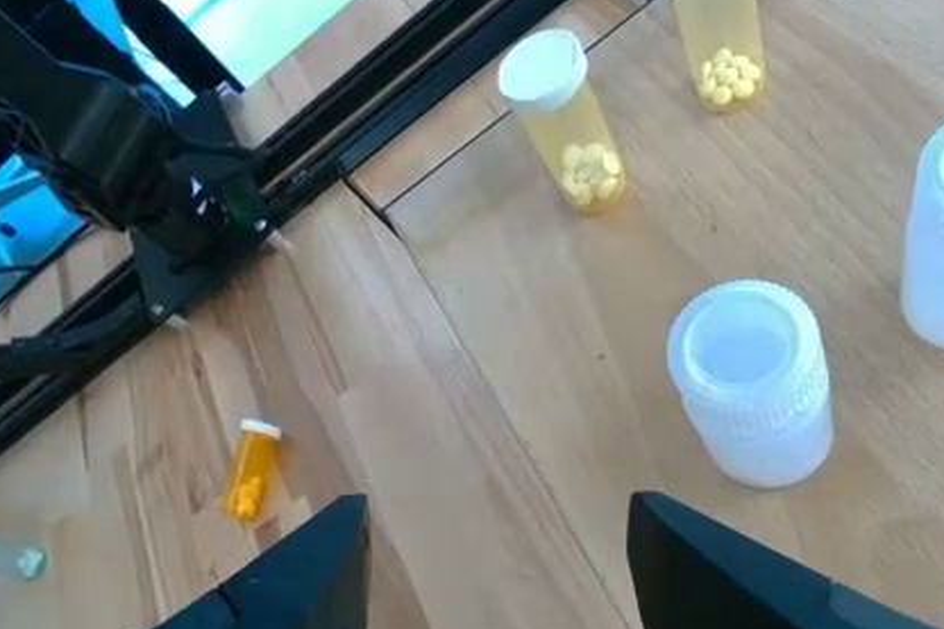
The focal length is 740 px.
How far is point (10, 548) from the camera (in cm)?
54.4
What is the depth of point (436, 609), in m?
0.396
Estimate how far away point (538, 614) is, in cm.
37.0
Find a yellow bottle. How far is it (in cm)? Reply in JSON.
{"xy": [545, 87], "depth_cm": 21.8}
